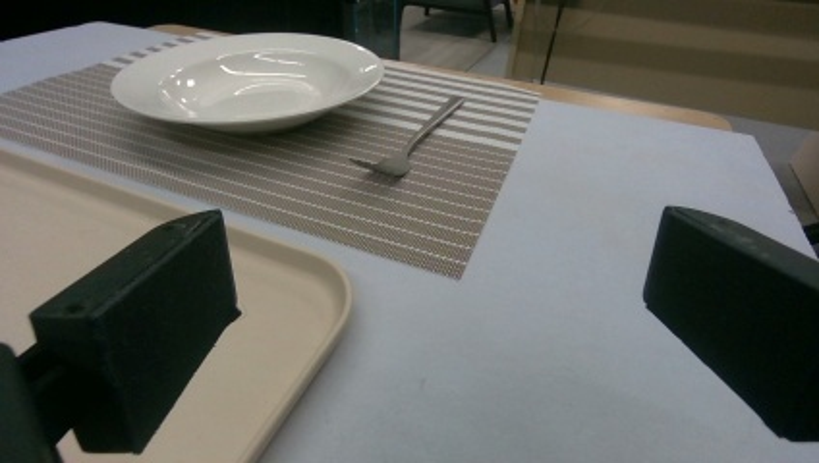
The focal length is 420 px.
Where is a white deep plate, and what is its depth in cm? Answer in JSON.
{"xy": [252, 81], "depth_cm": 39.9}
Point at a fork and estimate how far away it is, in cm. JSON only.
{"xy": [393, 166], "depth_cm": 29.8}
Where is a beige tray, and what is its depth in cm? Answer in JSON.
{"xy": [72, 218], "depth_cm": 24.0}
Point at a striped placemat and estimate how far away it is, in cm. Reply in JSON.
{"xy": [281, 178], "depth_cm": 28.6}
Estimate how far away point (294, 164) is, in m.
0.300
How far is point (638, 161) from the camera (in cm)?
32.1
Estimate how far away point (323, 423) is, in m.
0.157
